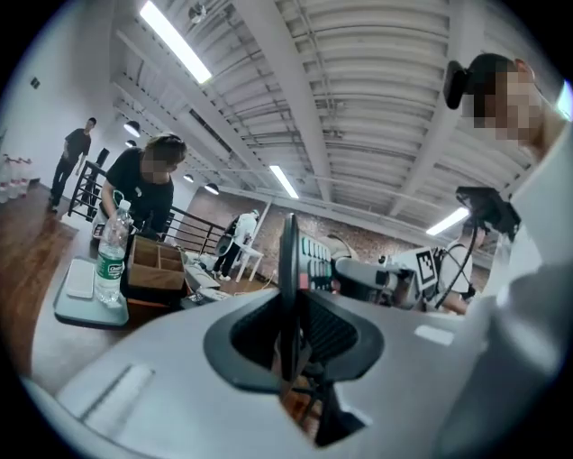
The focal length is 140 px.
### Which is the more distant of the point at [237, 210] and the point at [255, 108]?
The point at [237, 210]

### The point at [395, 220] and the point at [255, 108]: distance? (Unit: cm)
About 361 centimeters

### Where along the depth axis is the point at [363, 158], counting from the camera? (Unit: cm)
About 196 centimeters

